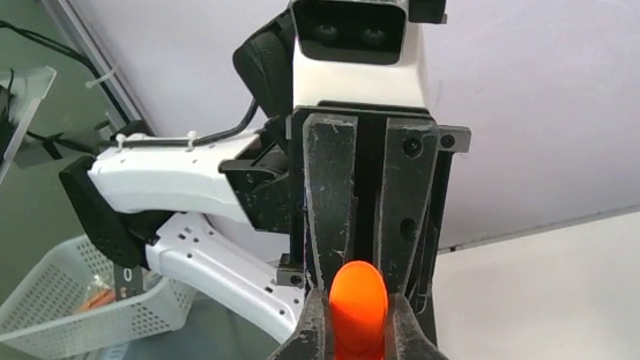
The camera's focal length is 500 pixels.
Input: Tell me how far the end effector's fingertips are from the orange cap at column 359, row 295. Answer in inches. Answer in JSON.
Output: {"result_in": 1.0}
